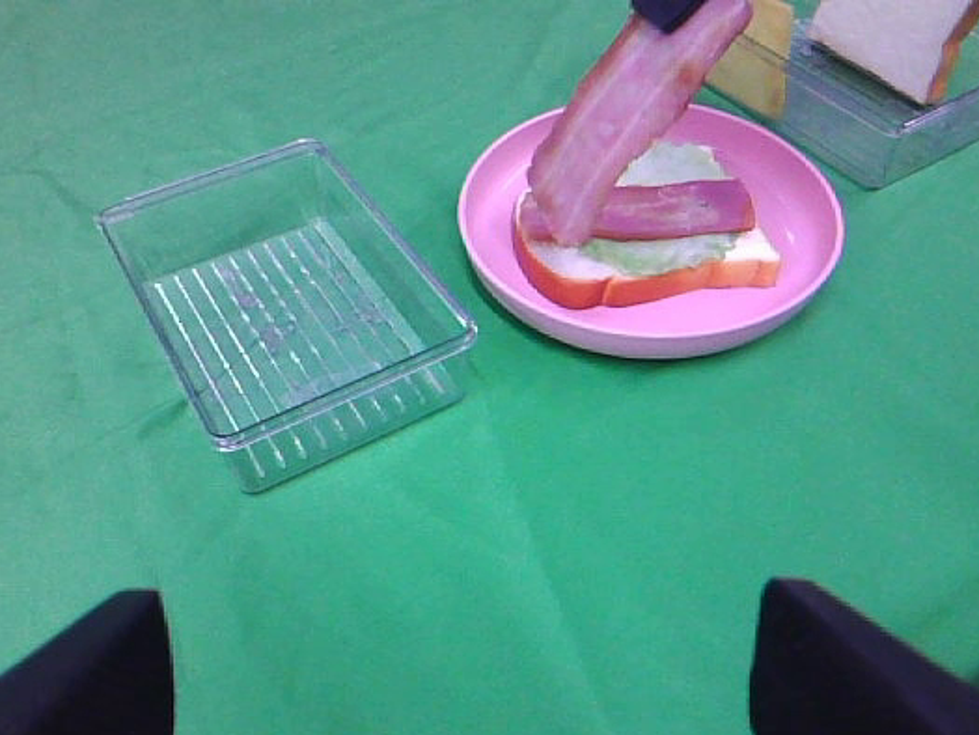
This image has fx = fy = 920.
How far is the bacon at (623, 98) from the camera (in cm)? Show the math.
True size ~ 4.7 cm
Endpoints: (589, 73), (665, 130)
Apparent size = sqrt((665 - 589)**2 + (130 - 73)**2) = 95 px
Depth = focal length * true size / apparent size = 920 * 4.7 / 95 = 45.5 cm
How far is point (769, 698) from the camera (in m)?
0.116
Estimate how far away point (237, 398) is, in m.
0.474
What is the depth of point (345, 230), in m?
0.543
